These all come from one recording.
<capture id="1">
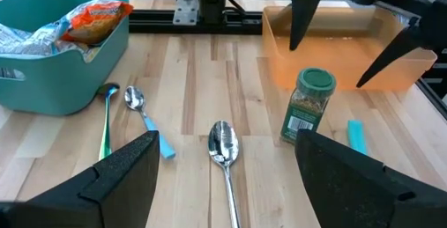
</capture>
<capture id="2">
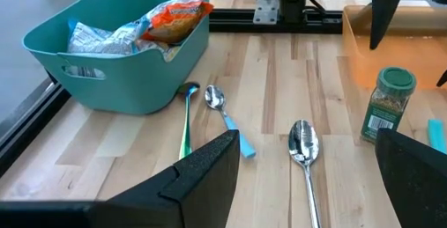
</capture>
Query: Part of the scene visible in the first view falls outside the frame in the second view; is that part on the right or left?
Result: right
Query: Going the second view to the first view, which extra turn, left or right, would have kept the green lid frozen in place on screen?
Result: left
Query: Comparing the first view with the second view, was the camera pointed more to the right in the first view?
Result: yes
